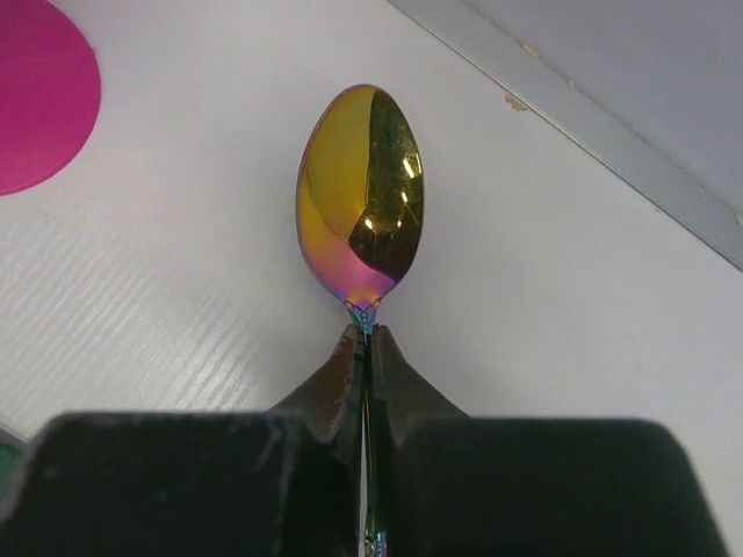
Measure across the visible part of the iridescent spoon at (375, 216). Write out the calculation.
True size: about 3.8 cm
Opposite edges: (296, 216), (422, 216)
Size in pixels = 422 - 296 = 126 px
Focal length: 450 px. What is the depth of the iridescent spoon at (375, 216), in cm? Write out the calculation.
Distance from the camera = focal length * true size / size in pixels = 450 * 3.8 / 126 = 13.6 cm
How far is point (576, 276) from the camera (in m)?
0.178
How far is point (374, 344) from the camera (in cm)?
12.3
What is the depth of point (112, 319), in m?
0.150
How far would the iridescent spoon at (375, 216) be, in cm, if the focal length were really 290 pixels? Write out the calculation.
Distance from the camera = focal length * true size / size in pixels = 290 * 3.8 / 126 = 8.7 cm
